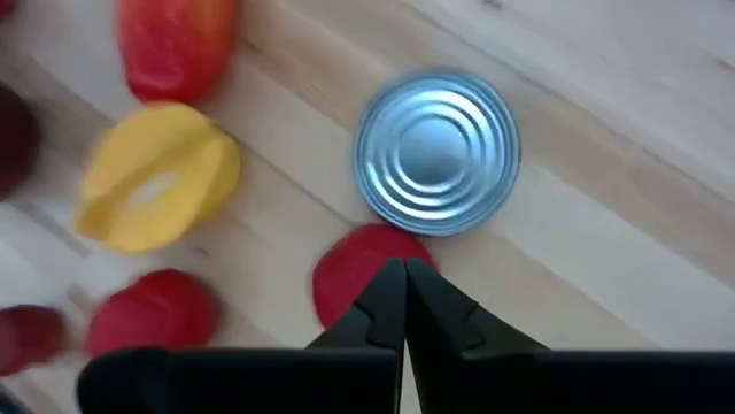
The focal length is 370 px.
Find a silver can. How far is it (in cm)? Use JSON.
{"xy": [438, 145], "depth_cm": 18.3}
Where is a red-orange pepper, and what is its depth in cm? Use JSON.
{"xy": [175, 32], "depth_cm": 19.6}
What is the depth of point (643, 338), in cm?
19.6
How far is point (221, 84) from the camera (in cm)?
24.0
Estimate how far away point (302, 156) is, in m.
0.231
